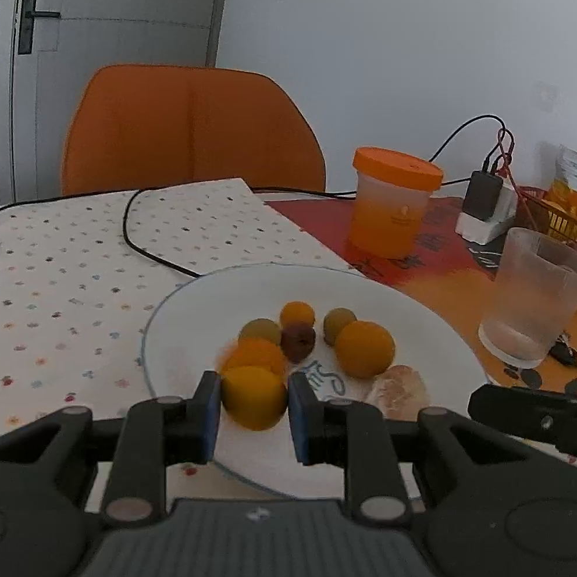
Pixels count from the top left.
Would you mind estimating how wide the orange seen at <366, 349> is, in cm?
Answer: 4 cm
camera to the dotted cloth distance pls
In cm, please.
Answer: 26 cm
